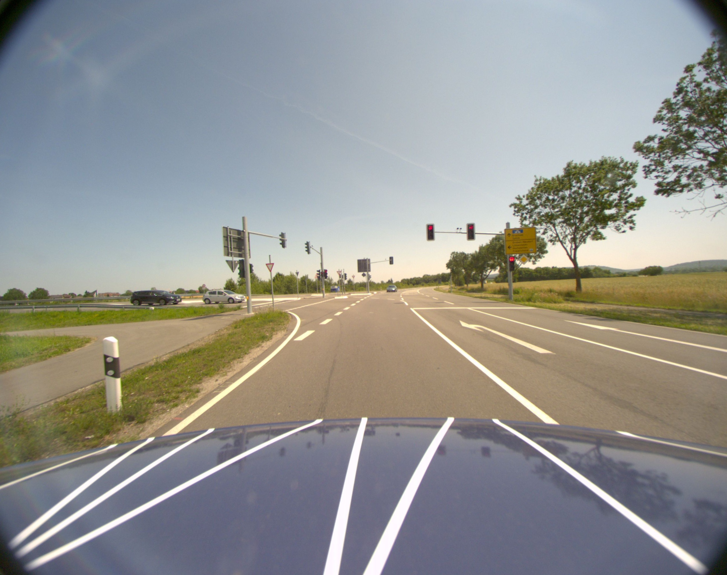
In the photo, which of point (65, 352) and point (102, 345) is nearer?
point (65, 352)

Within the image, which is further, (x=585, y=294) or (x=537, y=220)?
(x=537, y=220)

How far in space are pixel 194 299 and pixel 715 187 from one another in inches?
1896

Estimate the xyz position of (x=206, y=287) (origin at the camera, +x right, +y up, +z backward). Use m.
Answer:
(-31.45, 0.64, -50.82)

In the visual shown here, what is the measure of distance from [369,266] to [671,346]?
128ft

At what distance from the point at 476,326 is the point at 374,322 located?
4.06 meters

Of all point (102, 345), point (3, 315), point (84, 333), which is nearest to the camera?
point (102, 345)

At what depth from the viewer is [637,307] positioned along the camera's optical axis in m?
16.7

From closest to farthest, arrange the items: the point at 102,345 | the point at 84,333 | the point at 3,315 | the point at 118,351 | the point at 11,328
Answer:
the point at 118,351 < the point at 102,345 < the point at 84,333 < the point at 11,328 < the point at 3,315

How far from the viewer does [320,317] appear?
44.0 feet

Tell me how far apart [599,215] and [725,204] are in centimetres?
1159

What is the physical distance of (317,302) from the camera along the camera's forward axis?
81.5ft

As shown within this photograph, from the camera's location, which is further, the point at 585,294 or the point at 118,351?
the point at 585,294

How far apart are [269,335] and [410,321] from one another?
18.7ft

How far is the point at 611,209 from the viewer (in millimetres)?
20455

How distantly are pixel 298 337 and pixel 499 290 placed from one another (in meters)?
40.2

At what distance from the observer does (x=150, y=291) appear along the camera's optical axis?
27.3 metres

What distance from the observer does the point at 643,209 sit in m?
19.2

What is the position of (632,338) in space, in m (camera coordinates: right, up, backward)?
(7.44, -1.34, -7.11)

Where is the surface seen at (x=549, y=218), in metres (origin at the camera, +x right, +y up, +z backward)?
(16.89, 6.54, -23.36)

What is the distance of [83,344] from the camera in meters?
9.90

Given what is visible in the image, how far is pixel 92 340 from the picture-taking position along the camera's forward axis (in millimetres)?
10572

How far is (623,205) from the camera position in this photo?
21577mm
